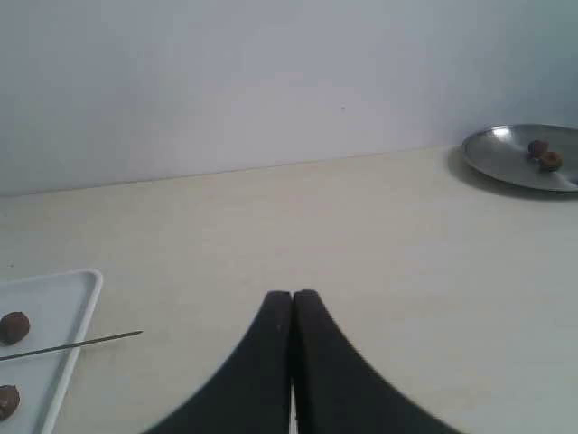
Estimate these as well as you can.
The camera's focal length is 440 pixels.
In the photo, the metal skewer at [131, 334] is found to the left of the gripper.
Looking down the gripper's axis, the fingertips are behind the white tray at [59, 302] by twenty-nine centimetres.
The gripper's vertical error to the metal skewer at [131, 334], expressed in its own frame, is eighteen centimetres down.
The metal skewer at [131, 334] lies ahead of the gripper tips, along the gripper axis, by twenty-four centimetres.
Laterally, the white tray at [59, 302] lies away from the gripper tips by twenty-three centimetres to the left.
